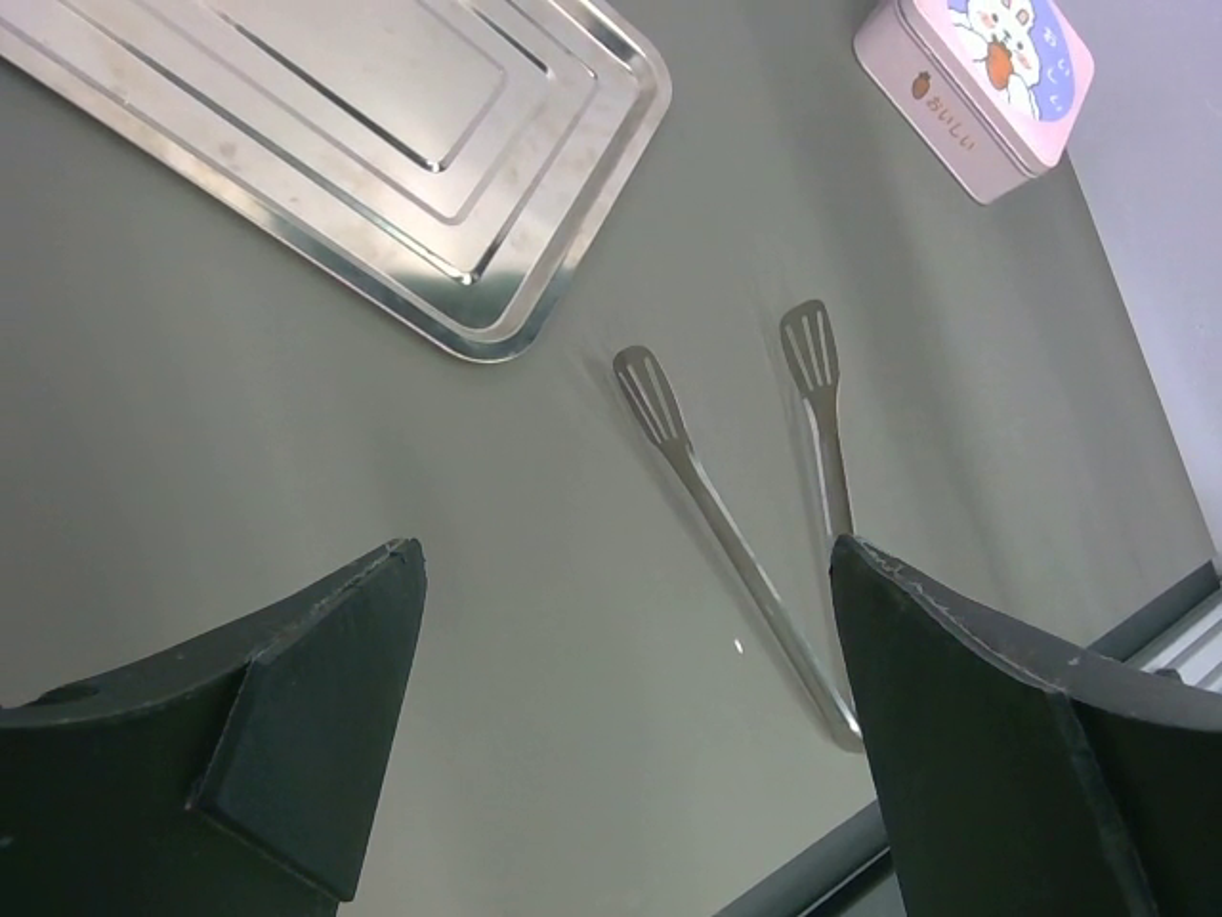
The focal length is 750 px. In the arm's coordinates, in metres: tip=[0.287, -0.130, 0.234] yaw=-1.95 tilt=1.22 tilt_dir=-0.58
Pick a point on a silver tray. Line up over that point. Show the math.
Silver tray: at (440, 148)
Where the gripper would land: (401, 629)
Error right in the image ~ -0.003 m
Error up in the image ~ 0.248 m
Image right, in the arm's axes = (cos(yaw), sin(yaw)) = (cos(-1.95), sin(-1.95)) = (-0.370, -0.929)
Image up, in the arm's axes = (-sin(yaw), cos(yaw)) = (0.929, -0.370)
Move = error right * image right + error up * image up = -0.003 * (-0.370, -0.929) + 0.248 * (0.929, -0.370) = (0.232, -0.089) m
Goal = tip + move = (0.287, -0.130) + (0.232, -0.089) = (0.519, -0.219) m
Distance to move = sqrt(0.232**2 + (-0.089)**2) = 0.248 m
Lined up before moving (within 0.02 m)? 0.248 >= 0.02, so no
